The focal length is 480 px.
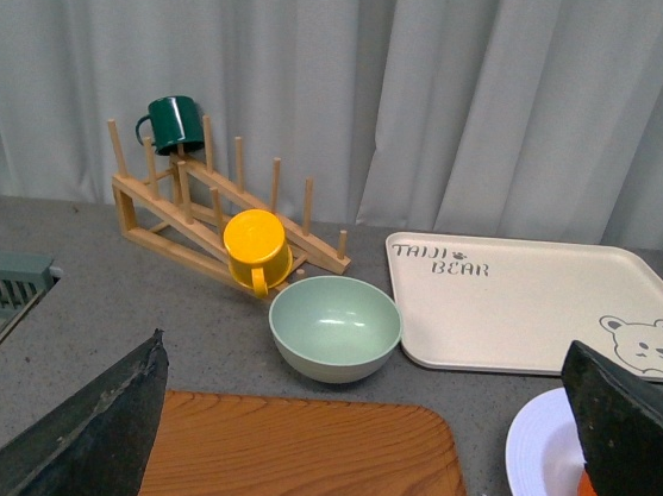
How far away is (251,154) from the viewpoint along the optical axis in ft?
2.376

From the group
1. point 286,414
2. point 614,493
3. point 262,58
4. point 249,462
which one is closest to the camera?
point 614,493

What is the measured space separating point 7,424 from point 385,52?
1.986 feet

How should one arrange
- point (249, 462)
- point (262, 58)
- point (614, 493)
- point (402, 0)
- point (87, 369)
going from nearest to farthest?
1. point (614, 493)
2. point (249, 462)
3. point (87, 369)
4. point (402, 0)
5. point (262, 58)

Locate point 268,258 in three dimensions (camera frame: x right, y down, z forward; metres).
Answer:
(-0.068, 0.012, 0.509)

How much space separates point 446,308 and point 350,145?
0.279 metres

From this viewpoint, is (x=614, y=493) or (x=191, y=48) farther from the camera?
(x=191, y=48)

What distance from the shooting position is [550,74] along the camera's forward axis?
0.644m

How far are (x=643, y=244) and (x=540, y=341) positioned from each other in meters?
0.367

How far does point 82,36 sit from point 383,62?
42.1cm

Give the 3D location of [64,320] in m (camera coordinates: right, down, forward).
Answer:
(-0.307, 0.084, 0.532)

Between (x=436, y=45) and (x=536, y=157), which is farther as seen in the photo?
(x=536, y=157)

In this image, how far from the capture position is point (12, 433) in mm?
398

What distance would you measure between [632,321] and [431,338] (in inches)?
10.86

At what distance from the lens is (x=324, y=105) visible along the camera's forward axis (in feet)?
2.203

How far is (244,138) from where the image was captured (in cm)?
71.5

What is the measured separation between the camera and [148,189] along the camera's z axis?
628 mm

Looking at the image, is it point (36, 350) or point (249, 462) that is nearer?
point (249, 462)

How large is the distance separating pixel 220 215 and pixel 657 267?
2.168 ft

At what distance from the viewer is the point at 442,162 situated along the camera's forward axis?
28.44 inches

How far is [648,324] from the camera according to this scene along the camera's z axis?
60.7 centimetres

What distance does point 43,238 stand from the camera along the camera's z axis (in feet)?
2.232

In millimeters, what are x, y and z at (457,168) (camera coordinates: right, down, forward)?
(184, -116, 703)
